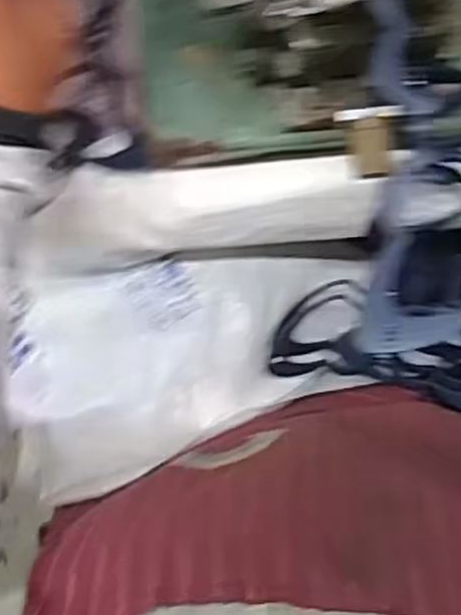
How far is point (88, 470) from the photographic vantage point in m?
0.530

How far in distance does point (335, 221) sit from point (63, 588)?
0.279m

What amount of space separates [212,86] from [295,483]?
0.223 metres

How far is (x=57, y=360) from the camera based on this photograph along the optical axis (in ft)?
1.837

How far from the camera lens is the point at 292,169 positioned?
46.6cm

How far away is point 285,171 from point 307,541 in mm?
243

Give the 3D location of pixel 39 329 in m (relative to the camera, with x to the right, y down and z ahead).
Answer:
(-0.142, 0.016, 0.571)

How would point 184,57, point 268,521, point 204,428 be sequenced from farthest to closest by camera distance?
point 204,428
point 184,57
point 268,521

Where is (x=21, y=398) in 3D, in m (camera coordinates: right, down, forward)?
(-0.157, 0.068, 0.575)

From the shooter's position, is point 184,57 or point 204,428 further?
point 204,428

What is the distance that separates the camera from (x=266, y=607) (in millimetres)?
270

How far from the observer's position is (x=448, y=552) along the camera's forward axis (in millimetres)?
285

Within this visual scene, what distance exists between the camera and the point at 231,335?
54.9 cm

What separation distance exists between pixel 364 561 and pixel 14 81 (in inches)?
9.50

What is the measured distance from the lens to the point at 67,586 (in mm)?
288

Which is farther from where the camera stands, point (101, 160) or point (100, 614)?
point (101, 160)

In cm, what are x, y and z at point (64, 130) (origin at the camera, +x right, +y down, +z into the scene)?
(-10.1, -10.8, 47.6)

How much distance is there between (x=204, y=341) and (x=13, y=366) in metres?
0.150

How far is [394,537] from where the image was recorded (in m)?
0.292

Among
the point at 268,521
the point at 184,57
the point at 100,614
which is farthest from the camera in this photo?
the point at 184,57

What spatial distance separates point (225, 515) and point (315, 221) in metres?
0.227

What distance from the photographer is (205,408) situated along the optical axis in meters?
0.541
